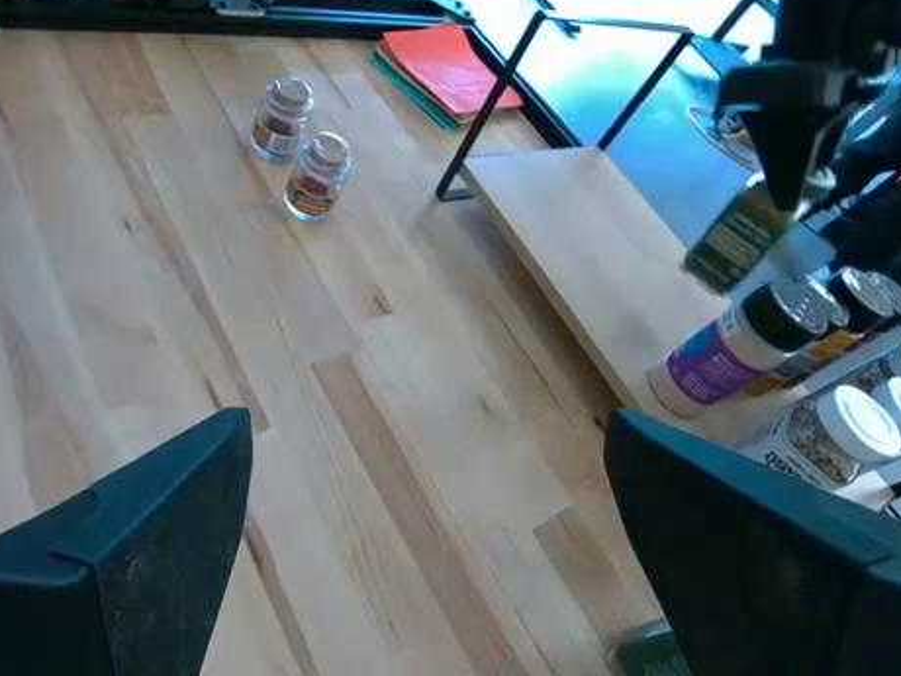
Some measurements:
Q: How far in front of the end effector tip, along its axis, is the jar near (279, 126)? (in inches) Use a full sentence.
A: The approach depth from the fingertips to the jar near (279, 126) is about 17.4 inches.
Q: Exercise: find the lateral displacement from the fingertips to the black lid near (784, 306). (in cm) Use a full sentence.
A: The side offset from the fingertips to the black lid near (784, 306) works out to 24.2 centimetres right.
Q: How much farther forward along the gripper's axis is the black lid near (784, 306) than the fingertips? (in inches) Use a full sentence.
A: The axial distance from the jaws to the black lid near (784, 306) is 10.7 inches.
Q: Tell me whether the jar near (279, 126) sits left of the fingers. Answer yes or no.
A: yes
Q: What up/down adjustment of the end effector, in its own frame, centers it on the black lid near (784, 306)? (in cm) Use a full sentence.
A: The up/down offset of the black lid near (784, 306) from the tool axis, in the tool frame, is 6.9 centimetres down.
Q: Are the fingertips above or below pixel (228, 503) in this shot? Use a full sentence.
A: The fingertips appear above pixel (228, 503) in the shot.
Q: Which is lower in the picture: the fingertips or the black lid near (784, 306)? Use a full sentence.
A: In the picture, the fingertips appear lower than the black lid near (784, 306).
